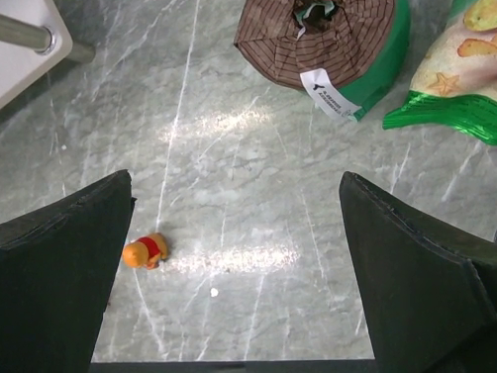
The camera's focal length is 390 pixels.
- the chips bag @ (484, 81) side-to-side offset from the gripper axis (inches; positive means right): +6.6
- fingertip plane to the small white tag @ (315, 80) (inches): 4.6
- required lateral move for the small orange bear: left
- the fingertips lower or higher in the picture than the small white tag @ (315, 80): lower
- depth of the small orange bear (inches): 15.4
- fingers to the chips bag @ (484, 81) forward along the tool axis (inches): 4.6
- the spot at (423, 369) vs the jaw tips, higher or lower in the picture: lower
